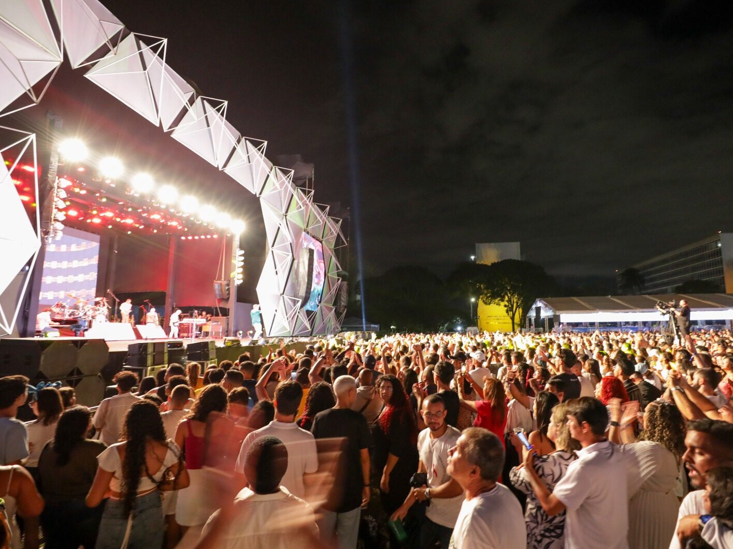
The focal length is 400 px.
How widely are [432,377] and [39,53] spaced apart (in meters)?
11.0

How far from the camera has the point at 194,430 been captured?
10.3 feet

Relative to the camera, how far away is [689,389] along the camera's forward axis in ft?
11.9

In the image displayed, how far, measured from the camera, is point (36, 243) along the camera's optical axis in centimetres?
944

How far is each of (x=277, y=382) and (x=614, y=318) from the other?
33893 mm

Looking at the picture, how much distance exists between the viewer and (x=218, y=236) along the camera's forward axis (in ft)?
78.9

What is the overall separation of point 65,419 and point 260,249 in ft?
63.9

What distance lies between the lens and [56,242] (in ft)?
63.4

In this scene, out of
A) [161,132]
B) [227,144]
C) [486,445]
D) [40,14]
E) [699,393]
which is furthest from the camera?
[227,144]

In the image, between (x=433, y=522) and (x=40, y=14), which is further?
(x=40, y=14)

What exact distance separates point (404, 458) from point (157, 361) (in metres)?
9.08

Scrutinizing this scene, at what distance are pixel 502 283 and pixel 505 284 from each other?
0.43 meters

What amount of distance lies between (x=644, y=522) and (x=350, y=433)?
205 cm

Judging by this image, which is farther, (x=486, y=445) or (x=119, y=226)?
(x=119, y=226)

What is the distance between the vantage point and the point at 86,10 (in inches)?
416

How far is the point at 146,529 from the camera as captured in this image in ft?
8.57

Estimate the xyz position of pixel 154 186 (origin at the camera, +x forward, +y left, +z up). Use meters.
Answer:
(16.07, 8.47, 3.54)

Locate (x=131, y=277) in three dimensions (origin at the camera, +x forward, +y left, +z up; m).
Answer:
(24.40, 14.26, -0.16)

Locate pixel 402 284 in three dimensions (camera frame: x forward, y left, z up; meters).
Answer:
(54.05, -5.00, -1.35)

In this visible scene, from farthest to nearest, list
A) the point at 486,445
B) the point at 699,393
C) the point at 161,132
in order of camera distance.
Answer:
the point at 161,132
the point at 699,393
the point at 486,445

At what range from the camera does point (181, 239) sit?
80.5ft

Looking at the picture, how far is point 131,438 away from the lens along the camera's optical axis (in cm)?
260

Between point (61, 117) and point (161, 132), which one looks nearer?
point (61, 117)
